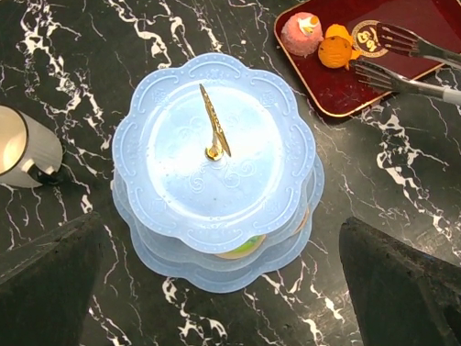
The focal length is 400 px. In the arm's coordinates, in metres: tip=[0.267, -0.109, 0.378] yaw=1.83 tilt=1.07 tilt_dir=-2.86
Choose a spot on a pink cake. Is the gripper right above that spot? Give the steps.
Pink cake: pixel (302, 30)
Spot straight below the gripper: (230, 234)
Offset right in the picture ~ 0.091 m
Offset up in the picture ~ 0.270 m
Picture right, in the arm's axes = (cos(yaw), sin(yaw)) = (cos(1.83), sin(1.83)) = (-0.256, 0.967)
Picture up, in the arm's axes = (-sin(yaw), cos(yaw)) = (-0.967, -0.256)
Move = offset right * picture right + offset up * picture up = 0.091 * (-0.256, 0.967) + 0.270 * (-0.967, -0.256) = (-0.284, 0.019) m
Target = tip + move = (0.267, -0.109) + (-0.284, 0.019) = (-0.017, -0.090) m
Length of the move = sqrt((-0.284)**2 + 0.019**2) = 0.285 m
Lined up (within 0.02 m)? 0.285 >= 0.02, so no
